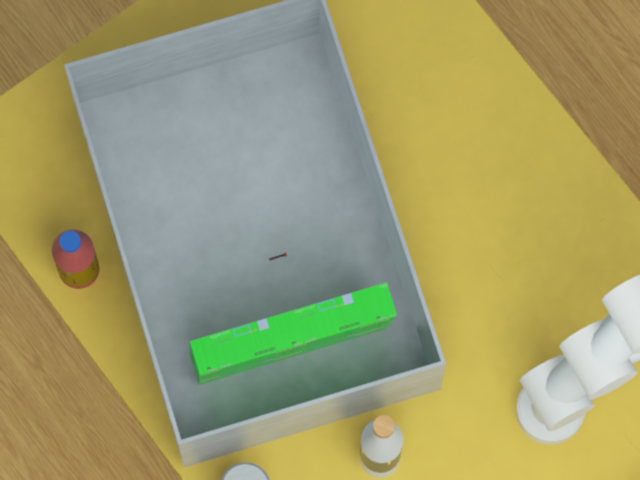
Prompt: Nearer to camera: the bottle at <381, 447>, or point <153, 467>?
Response: bottle at <381, 447>

Prompt: I need to know which of the box at <292, 333> and point <47, 39> is farther from the camera.
Response: point <47, 39>

Prompt: Along the viewing direction, how far away is point <181, 200>? Give it in meters. Leave out the unit.
Response: 4.05

Prompt: Tell me the distance between the camera and point <245, 359>. Give it in meters. Leave out the unit.
Response: 3.78

Prompt: Point <299, 100> to the box at <292, 333>, how far? Give it in meters. Leave out the unit.
Response: 0.47

Prompt: Point <245, 108> — depth? Give it in meters. Leave out the unit.
Response: 4.10

Prompt: Depth to point <299, 100>, please. Give it in meters. Leave out the unit.
Response: 4.10

Prompt: Point <401, 265> is how far from the camera? Give it in meters. Leave out the unit.
Response: 3.95

